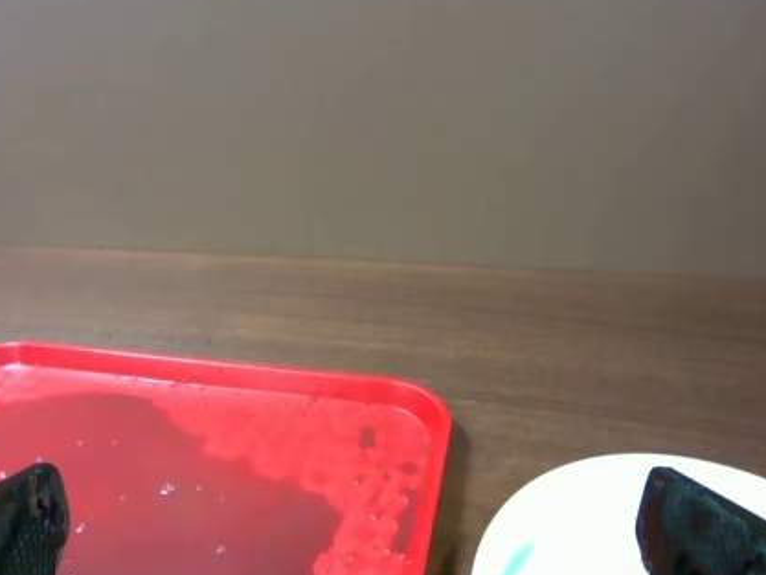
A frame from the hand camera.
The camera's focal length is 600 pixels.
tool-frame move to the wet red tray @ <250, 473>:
left by 6.3 cm / down by 18.9 cm / forward by 20.7 cm
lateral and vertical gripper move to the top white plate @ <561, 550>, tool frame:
right by 10.2 cm / down by 17.3 cm
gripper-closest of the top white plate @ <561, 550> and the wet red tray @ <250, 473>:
top white plate
